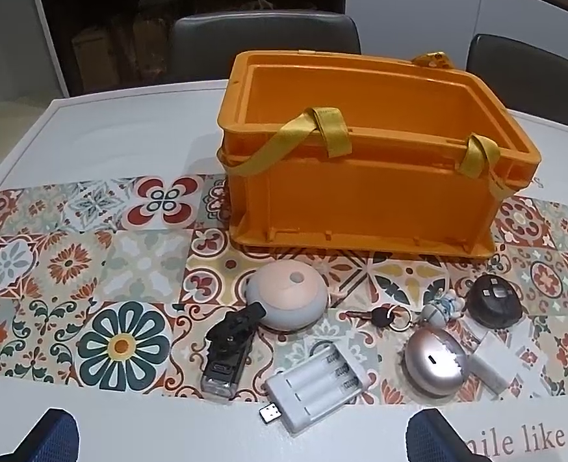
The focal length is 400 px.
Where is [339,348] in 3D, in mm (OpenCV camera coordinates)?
(47, 94, 315)

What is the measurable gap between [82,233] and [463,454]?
44.9 centimetres

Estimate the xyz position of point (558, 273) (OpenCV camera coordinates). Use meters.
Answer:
(0.339, 0.035, 0.406)

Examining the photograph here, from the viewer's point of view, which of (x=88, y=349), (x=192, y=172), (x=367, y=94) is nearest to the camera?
(x=88, y=349)

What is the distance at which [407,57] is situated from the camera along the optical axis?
3.386ft

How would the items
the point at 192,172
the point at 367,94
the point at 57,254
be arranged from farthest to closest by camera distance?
the point at 192,172 → the point at 367,94 → the point at 57,254

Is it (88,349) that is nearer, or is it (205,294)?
(88,349)

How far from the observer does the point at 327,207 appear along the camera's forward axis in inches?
14.78

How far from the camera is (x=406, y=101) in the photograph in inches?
18.11

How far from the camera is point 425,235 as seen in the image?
40.0cm

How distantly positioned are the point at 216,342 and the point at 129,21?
118.5cm

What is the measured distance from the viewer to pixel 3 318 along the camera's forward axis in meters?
0.340

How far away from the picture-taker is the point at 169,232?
1.403ft

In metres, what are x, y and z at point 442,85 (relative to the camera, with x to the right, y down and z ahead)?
(0.195, -0.183, 0.441)

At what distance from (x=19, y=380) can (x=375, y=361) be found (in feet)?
1.078

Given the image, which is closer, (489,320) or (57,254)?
(489,320)

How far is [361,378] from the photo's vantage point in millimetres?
297

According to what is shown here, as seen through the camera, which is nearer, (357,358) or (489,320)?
(357,358)

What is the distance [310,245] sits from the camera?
15.58 inches

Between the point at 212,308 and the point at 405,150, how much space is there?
0.722ft

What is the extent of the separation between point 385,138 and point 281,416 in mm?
233

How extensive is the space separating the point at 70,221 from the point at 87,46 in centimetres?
94.3

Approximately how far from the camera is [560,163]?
1.933ft
